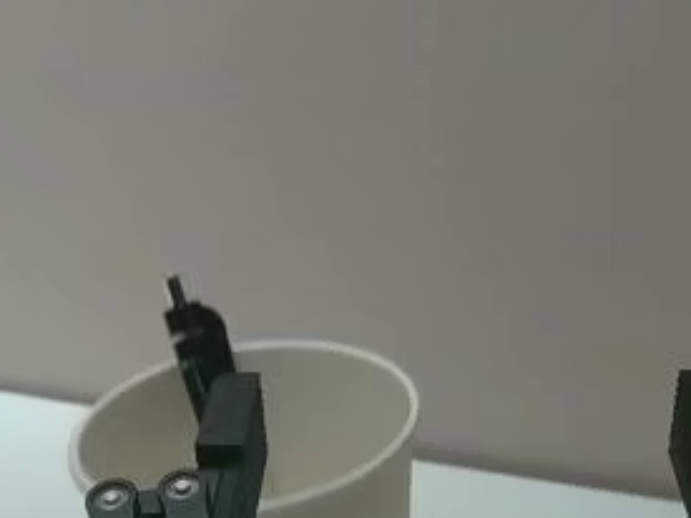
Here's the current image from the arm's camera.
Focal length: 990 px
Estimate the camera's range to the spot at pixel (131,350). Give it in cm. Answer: Looks like 50.9 cm.
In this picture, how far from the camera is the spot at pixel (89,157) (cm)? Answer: Its depth is about 47.6 cm.
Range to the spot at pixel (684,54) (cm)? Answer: Roughly 33.9 cm from the viewpoint.
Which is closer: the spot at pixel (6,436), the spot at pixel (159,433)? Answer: Should be the spot at pixel (159,433).
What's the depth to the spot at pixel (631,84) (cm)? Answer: It's about 35.2 cm away.
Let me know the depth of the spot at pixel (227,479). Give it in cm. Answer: 16.1 cm, roughly.
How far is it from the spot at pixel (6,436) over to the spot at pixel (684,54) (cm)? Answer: About 36.9 cm, straight-line.
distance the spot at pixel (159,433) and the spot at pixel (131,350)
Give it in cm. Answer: It's about 23.1 cm.
